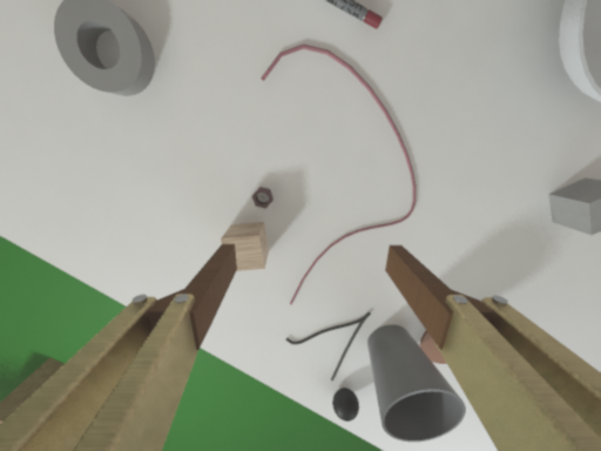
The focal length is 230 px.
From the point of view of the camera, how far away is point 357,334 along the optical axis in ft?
1.047

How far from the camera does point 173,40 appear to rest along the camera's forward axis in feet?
0.640

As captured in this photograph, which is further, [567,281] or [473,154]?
[567,281]

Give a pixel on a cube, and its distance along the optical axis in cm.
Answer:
[248, 244], 22.4 cm

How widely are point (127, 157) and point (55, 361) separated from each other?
2.239 m

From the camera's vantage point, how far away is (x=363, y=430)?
1.312ft

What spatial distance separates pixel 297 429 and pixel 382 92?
2492mm

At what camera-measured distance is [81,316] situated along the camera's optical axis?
144.3 centimetres

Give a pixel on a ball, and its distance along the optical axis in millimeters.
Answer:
(345, 404), 326 millimeters

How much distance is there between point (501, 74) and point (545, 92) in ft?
0.158

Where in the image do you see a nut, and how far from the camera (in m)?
(262, 203), 0.242 m

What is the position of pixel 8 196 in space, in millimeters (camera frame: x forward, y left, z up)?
(240, 306, 30)

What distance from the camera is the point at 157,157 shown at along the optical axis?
0.229m

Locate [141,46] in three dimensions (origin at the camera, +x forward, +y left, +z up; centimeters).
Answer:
(18.2, 12.6, 14.2)

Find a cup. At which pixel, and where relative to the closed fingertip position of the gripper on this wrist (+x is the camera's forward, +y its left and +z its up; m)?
[409,377], offset (0.096, -0.105, -0.137)

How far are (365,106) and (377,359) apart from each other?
11.23 inches

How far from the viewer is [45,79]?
20.3 centimetres

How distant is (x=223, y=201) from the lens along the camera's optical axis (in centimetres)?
24.7

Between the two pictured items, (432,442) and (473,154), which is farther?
(432,442)

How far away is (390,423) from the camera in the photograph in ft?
0.841

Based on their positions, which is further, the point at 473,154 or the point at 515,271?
the point at 515,271
